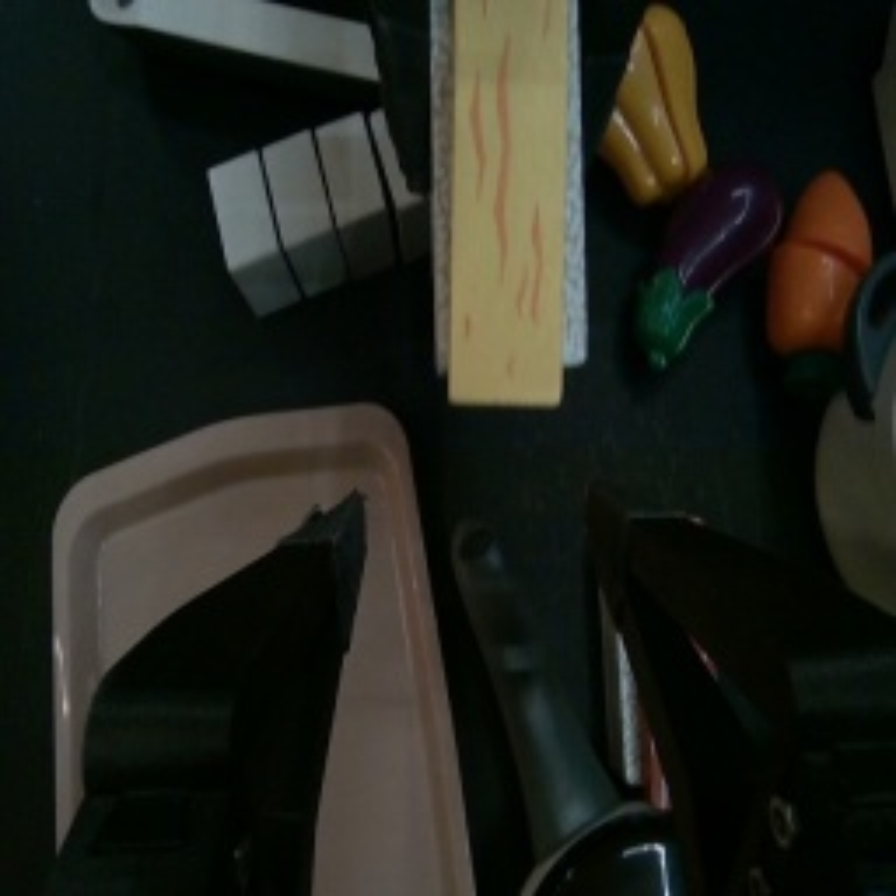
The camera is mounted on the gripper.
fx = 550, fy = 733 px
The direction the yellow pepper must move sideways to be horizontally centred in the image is left.
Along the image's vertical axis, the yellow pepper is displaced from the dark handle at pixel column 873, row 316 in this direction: up.
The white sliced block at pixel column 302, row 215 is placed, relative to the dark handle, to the left in this shot.
